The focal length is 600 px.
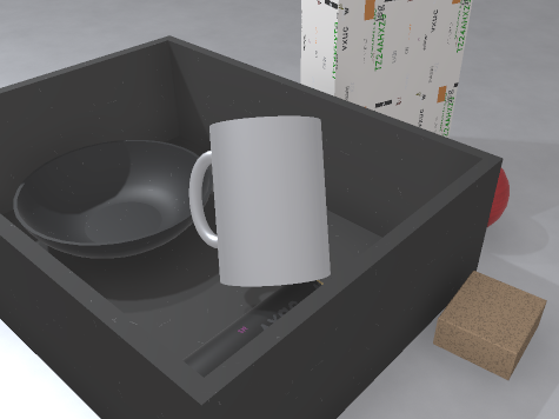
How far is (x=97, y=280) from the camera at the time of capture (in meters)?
0.519

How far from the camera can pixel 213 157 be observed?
1.404 feet

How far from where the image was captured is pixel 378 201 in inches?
21.55

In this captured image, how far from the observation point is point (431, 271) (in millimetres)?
431

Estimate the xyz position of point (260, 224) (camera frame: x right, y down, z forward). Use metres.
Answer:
(-0.012, 0.010, 0.404)

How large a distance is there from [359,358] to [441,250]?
0.101 meters

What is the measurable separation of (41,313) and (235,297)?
0.158 m

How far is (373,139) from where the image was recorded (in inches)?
20.43

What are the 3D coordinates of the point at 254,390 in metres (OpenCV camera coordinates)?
(-0.012, 0.092, 0.305)

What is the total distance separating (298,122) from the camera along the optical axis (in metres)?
0.408

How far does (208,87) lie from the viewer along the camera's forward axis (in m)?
0.650

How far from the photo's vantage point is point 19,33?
1040 millimetres

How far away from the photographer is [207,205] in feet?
2.002

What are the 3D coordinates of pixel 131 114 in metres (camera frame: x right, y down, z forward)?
(-0.162, -0.103, 0.667)
